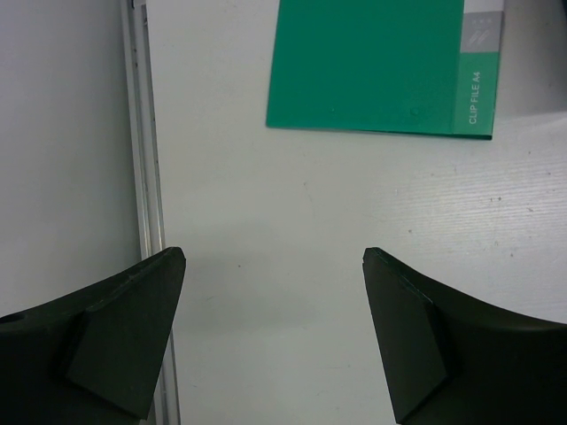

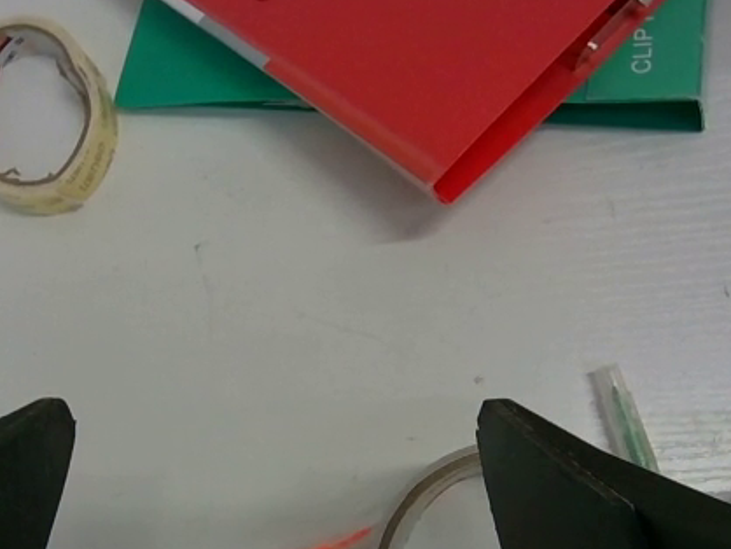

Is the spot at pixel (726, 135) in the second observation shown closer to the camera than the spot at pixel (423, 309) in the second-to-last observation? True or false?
False.
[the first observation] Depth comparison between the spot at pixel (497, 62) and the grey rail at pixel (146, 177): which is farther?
grey rail at pixel (146, 177)
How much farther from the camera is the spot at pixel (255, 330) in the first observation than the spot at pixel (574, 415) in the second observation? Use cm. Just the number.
16.2
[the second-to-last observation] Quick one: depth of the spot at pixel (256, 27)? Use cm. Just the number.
40.4
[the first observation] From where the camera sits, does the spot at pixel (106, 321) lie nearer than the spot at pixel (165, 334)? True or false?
True.
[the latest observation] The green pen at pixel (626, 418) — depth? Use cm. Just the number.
22.7
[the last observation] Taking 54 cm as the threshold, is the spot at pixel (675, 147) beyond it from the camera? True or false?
False.
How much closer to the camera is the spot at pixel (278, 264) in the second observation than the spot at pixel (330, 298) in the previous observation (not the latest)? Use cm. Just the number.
10.9
